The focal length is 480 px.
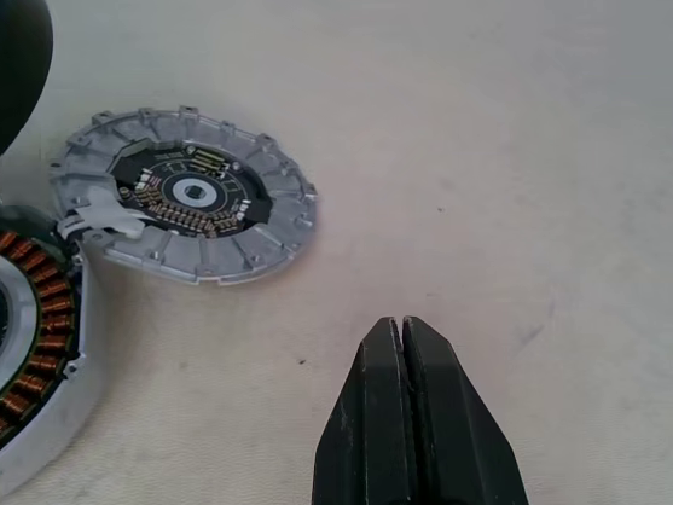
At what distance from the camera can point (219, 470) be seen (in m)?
0.132

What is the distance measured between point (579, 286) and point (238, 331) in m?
0.145

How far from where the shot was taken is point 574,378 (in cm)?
17.5

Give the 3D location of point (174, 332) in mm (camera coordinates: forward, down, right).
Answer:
(152, 26, -52)

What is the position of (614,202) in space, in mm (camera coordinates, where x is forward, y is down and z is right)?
(239, -26, 142)

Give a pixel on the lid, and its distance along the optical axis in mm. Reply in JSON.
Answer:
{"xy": [189, 198], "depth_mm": 168}

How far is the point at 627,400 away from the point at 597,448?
1.06 inches

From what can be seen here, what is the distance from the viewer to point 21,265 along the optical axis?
12.9 centimetres

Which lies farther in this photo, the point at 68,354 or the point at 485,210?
the point at 485,210

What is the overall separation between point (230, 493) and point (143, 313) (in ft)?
0.204

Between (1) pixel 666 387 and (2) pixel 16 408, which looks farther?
(1) pixel 666 387

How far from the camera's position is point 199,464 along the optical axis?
0.434 ft

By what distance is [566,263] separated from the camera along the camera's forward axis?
0.208 m

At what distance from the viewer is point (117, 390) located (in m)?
0.139

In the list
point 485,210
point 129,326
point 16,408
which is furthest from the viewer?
point 485,210

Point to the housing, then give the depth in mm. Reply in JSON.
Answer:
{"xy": [0, 336], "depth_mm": 120}

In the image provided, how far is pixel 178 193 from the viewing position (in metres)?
0.168

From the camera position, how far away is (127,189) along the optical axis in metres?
0.163
